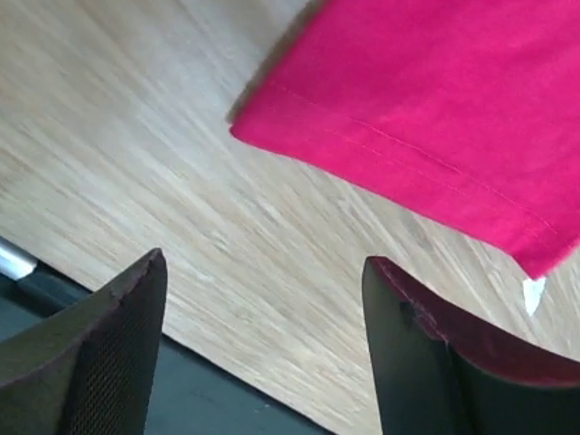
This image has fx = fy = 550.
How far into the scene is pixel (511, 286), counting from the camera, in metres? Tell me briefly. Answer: Somewhere near 0.276 meters.
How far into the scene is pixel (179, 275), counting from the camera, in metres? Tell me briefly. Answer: Somewhere near 0.217 meters.
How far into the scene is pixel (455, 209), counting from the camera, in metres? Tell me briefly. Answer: Somewhere near 0.223 meters.
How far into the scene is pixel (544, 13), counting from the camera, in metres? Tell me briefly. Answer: Somewhere near 0.171 meters.
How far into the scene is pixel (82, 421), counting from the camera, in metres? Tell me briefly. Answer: Somewhere near 0.082 meters.
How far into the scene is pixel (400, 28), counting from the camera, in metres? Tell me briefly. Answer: Somewhere near 0.164 meters.
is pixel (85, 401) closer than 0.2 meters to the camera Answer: Yes
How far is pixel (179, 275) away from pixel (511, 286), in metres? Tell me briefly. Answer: Approximately 0.164 meters.
